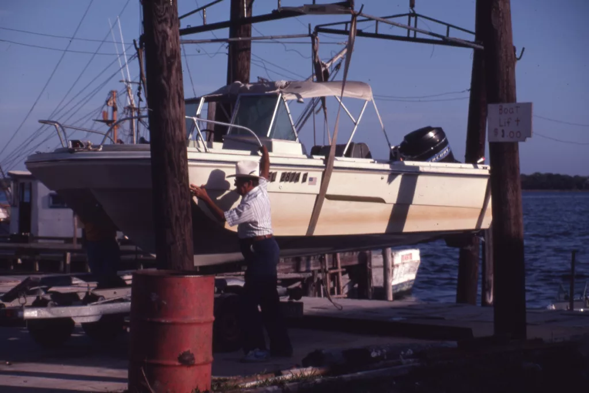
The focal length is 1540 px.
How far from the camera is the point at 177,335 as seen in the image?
454 inches

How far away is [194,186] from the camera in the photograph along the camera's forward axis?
54.3ft

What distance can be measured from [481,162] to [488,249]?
4.36 meters

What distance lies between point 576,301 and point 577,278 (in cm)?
2197

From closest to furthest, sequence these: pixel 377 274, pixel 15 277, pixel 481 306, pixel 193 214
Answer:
pixel 193 214 → pixel 481 306 → pixel 15 277 → pixel 377 274

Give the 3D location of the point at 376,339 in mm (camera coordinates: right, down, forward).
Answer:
(972, 1692, 18297)

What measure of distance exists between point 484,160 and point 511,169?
851cm

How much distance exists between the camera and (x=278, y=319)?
51.2 feet

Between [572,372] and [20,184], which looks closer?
[572,372]

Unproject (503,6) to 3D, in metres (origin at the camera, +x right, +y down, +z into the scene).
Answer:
(2.20, -2.01, 16.27)

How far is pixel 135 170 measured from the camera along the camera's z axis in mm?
17250

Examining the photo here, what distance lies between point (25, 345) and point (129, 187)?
230 centimetres

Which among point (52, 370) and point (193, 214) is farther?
point (193, 214)

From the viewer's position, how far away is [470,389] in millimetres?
13102

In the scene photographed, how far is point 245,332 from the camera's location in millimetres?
15359

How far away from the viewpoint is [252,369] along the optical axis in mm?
14547

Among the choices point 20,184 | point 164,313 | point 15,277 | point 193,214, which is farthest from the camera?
point 20,184

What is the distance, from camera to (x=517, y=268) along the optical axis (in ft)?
53.1

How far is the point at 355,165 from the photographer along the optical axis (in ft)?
65.4

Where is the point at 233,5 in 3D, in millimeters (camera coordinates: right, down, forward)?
(-1034, -3255, 26297)

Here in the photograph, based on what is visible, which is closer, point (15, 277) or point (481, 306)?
point (481, 306)

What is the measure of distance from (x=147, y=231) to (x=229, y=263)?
6.40ft

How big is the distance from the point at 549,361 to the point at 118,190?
18.2 feet
